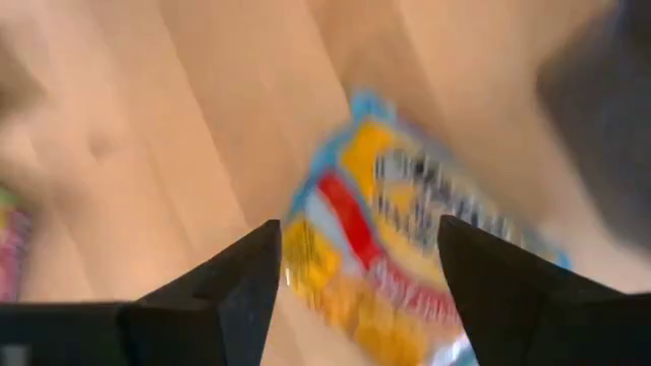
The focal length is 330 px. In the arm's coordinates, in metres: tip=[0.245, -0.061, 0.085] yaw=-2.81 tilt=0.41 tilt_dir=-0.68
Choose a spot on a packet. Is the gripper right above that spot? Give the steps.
Packet: pixel (388, 181)
Where the gripper would land: (373, 218)
Offset right in the picture ≈ 0.007 m
Offset up in the picture ≈ 0.019 m
Picture right, in the arm's axes = (cos(yaw), sin(yaw)) = (cos(-2.81), sin(-2.81)) = (-0.946, -0.326)
Picture up, in the arm's axes = (-sin(yaw), cos(yaw)) = (0.326, -0.946)
Move = offset right × picture right + offset up × picture up = 0.007 × (-0.946, -0.326) + 0.019 × (0.326, -0.946) = (0.000, -0.020) m
Target = tip + move = (0.245, -0.061) + (0.000, -0.020) = (0.245, -0.081) m
Length of the move = √(0.000² + (-0.020)²) = 0.02000 m
Lined up (within 0.02 m)? 0.02000 ≥ 0.02, so no
